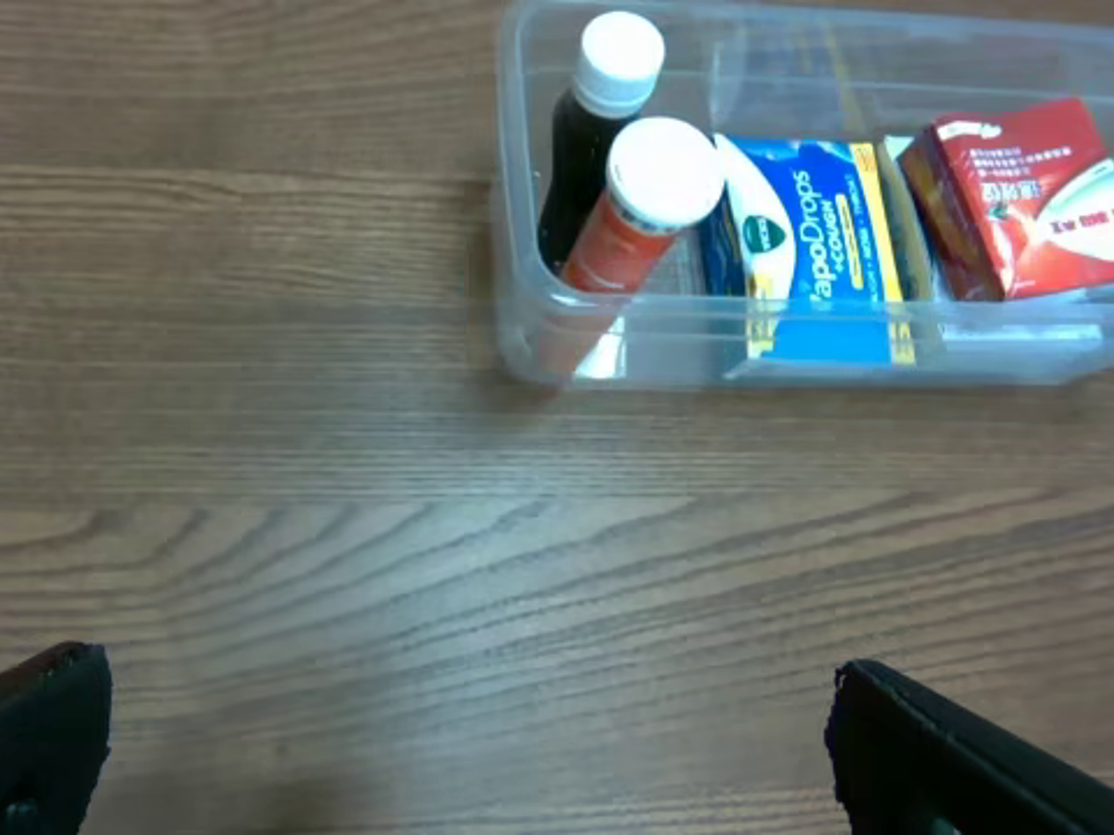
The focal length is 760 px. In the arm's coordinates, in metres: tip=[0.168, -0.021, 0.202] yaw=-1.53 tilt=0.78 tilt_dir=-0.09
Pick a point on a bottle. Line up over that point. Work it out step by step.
Bottle: at (620, 56)
Going straight down, the gripper lands at: (392, 669)
Offset right in the picture: about 0.063 m
Offset up in the picture: about 0.198 m
Picture right, in the arm's axes = (cos(yaw), sin(yaw)) = (cos(-1.53), sin(-1.53)) = (0.041, -0.999)
Picture up, in the arm's axes = (-sin(yaw), cos(yaw)) = (0.999, 0.041)
Move = offset right * picture right + offset up * picture up = 0.063 * (0.041, -0.999) + 0.198 * (0.999, 0.041) = (0.200, -0.055) m
New position = tip + move = (0.168, -0.021) + (0.200, -0.055) = (0.368, -0.076) m
Distance to move = sqrt(0.200^2 + (-0.055)^2) = 0.207 m
Lined up to begin with (within 0.02 m)? 0.207 >= 0.02, so no
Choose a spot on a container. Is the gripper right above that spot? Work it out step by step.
Container: at (780, 70)
Going straight down, the gripper lands at: (392, 669)
Offset right in the picture: about 0.149 m
Offset up in the picture: about 0.242 m
Picture right, in the arm's axes = (cos(yaw), sin(yaw)) = (cos(-1.53), sin(-1.53)) = (0.041, -0.999)
Picture up, in the arm's axes = (-sin(yaw), cos(yaw)) = (0.999, 0.041)
Move = offset right * picture right + offset up * picture up = 0.149 * (0.041, -0.999) + 0.242 * (0.999, 0.041) = (0.248, -0.139) m
New position = tip + move = (0.168, -0.021) + (0.248, -0.139) = (0.416, -0.160) m
Distance to move = sqrt(0.248^2 + (-0.139)^2) = 0.284 m
Lined up (within 0.02 m)? 0.284 >= 0.02, so no
